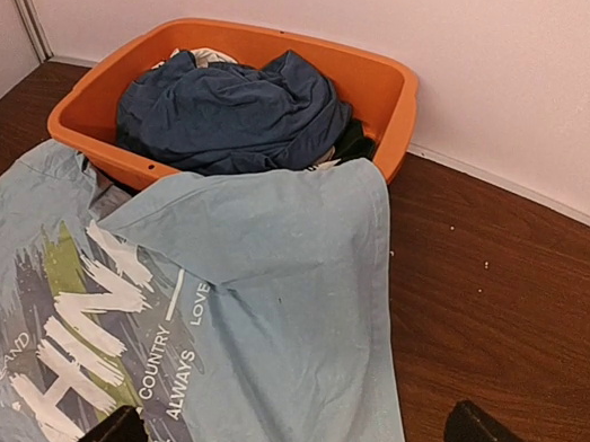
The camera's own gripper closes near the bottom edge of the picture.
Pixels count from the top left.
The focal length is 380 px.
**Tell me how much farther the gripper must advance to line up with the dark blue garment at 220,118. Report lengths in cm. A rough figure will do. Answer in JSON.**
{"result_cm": 37}

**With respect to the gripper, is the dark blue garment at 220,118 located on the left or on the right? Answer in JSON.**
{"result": "left"}

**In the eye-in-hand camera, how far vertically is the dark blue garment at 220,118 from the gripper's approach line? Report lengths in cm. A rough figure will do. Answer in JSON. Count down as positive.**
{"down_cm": -3}

